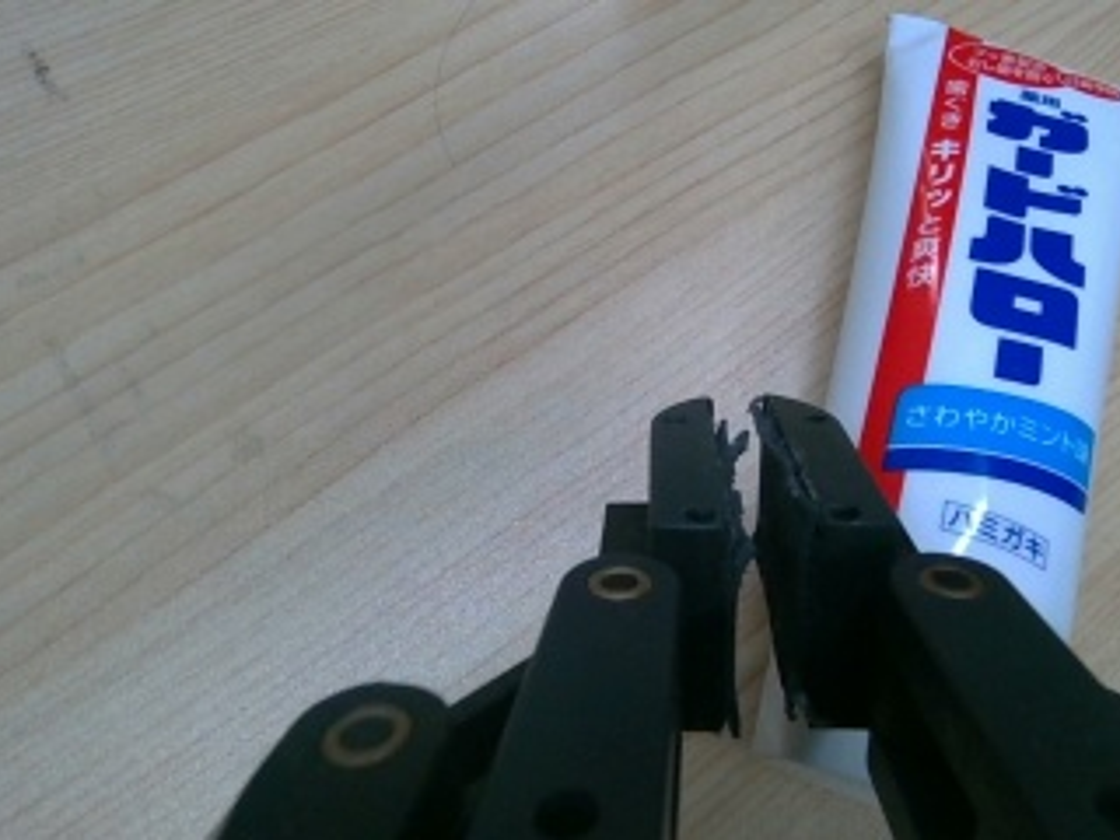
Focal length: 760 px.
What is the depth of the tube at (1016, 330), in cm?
12.3
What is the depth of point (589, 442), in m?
0.137
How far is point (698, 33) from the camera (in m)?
0.172
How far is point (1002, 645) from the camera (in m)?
0.062
